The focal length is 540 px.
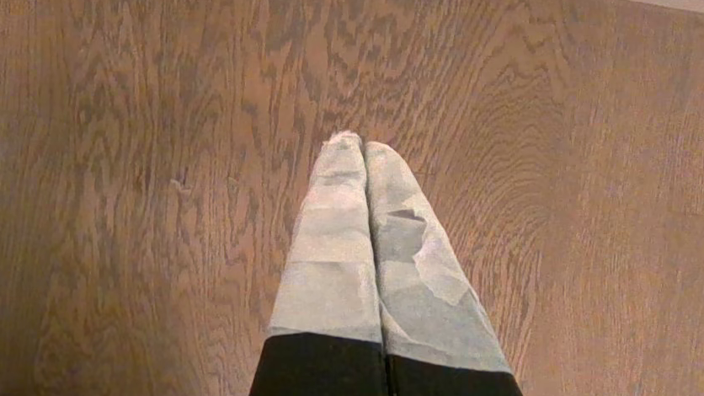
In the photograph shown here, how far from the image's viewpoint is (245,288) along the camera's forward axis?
0.594 m

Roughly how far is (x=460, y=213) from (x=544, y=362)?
20.4 centimetres

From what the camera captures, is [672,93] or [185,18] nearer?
[185,18]

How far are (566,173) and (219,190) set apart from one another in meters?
0.394

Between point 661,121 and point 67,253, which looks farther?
point 661,121

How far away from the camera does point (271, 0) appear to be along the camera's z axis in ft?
1.904

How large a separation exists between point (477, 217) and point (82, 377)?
0.475 meters

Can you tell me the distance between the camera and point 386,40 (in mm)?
599

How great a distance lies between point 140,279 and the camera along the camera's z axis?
0.578 metres

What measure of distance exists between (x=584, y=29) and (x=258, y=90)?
37.5 centimetres

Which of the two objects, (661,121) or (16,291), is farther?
(661,121)

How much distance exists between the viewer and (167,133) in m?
0.574

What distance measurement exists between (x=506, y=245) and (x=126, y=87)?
0.459 meters

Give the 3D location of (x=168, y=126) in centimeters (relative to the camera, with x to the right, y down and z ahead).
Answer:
(-20.0, -7.7, 57.4)

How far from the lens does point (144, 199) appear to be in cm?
57.4

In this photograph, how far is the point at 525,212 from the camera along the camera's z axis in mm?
636

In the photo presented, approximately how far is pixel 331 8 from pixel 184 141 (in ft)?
0.710

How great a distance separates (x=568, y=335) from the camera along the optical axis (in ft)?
2.146

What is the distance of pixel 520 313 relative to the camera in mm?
644

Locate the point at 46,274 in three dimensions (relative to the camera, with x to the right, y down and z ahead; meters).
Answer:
(-0.332, 0.083, 0.565)

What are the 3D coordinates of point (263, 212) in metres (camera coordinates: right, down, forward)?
(-0.099, 0.016, 0.592)
